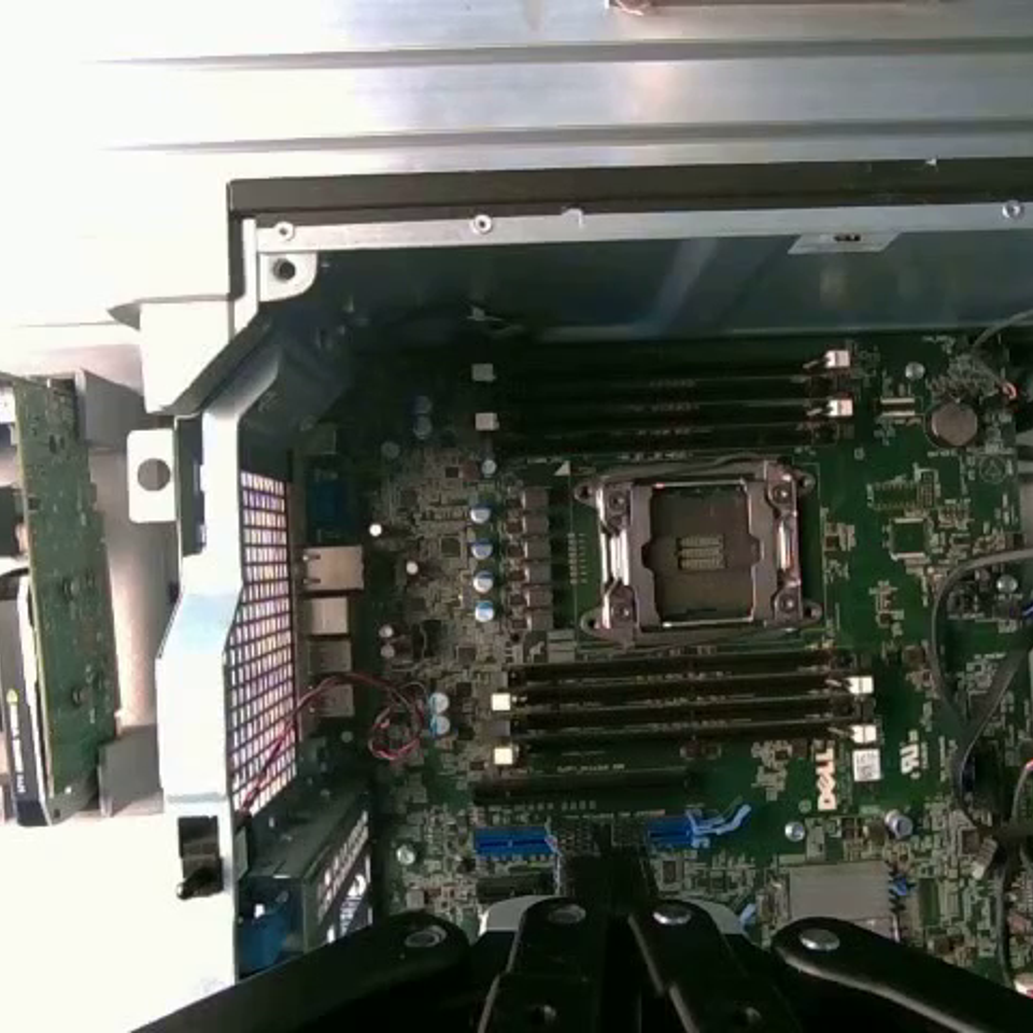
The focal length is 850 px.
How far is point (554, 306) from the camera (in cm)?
31.8
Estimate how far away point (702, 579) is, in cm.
36.0
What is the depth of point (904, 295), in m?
0.32
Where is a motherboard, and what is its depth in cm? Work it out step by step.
Location: (635, 618)
Opposite edges: (306, 620), (923, 652)
Apparent size = sqrt((923 - 306)**2 + (652 - 620)**2) = 618 px
Physical size ~ 25.7 cm
Depth = focal length * physical size / apparent size = 850 * 25.7 / 618 = 35.3 cm
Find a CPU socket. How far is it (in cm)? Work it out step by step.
Location: (698, 547)
Opposite edges: (604, 562), (796, 542)
Apparent size = sqrt((796 - 604)**2 + (562 - 542)**2) = 193 px
Physical size ~ 8.2 cm
Depth = focal length * physical size / apparent size = 850 * 8.2 / 193 = 36.1 cm
